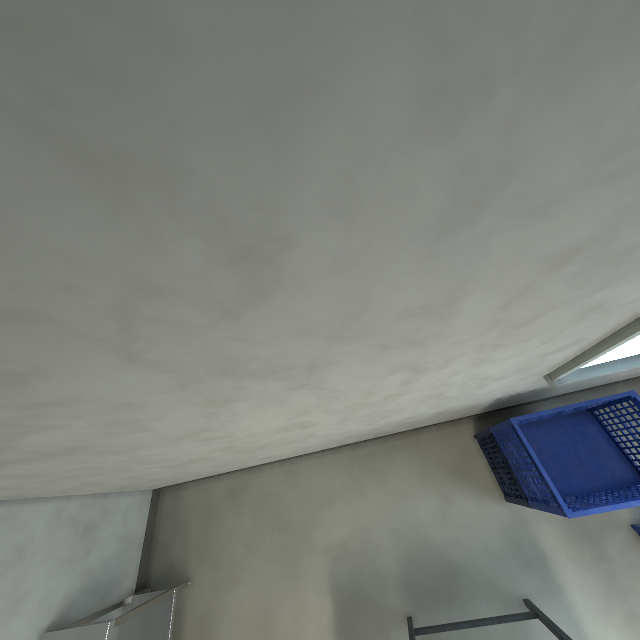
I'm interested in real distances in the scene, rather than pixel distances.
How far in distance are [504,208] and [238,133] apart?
0.385 metres

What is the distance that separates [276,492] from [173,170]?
2.809 m

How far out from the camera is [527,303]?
2.082ft

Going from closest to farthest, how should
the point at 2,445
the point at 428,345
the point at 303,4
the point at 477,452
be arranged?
1. the point at 303,4
2. the point at 428,345
3. the point at 2,445
4. the point at 477,452

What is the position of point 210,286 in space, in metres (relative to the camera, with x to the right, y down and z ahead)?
(-0.178, -0.054, 0.394)

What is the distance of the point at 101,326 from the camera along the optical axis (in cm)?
42.5

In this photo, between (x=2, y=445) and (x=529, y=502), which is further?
(x=529, y=502)

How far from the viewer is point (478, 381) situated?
4.028 feet

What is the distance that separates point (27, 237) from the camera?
0.283m

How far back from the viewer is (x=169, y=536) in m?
2.387

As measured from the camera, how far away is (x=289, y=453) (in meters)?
2.163

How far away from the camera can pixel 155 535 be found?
2.421 m

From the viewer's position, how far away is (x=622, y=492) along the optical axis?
4.710ft

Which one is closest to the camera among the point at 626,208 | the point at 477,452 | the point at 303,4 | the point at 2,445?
the point at 303,4

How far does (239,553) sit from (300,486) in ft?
2.456

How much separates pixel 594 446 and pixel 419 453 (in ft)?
3.887

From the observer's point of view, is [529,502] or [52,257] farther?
[529,502]

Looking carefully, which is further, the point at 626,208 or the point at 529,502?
the point at 529,502

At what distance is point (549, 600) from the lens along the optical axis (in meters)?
1.641

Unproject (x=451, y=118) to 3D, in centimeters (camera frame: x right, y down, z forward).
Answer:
(14.1, -21.6, 26.0)

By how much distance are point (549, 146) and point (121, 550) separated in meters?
3.544

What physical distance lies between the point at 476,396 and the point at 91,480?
2.530 metres

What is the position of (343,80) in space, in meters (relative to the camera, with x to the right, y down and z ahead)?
(0.021, -0.218, 0.220)
